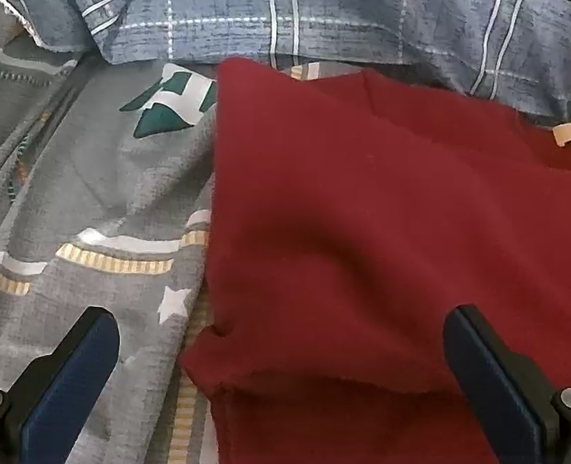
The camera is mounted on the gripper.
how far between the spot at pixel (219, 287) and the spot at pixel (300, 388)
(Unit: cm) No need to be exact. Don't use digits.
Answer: Four centimetres
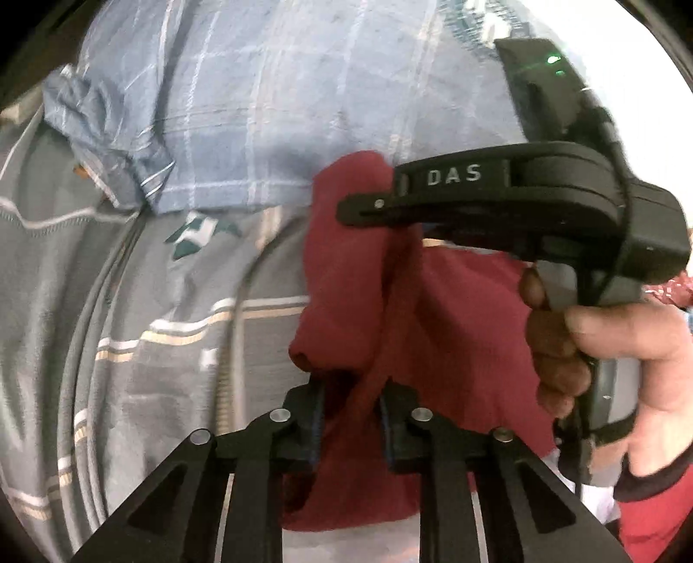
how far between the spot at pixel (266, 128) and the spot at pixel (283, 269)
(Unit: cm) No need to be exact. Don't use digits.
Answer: Thirteen centimetres
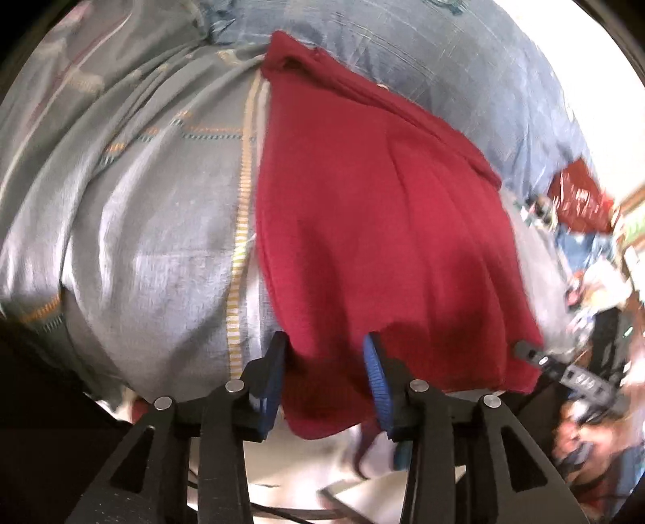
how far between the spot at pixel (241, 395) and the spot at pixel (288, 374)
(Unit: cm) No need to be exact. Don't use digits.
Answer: Five centimetres
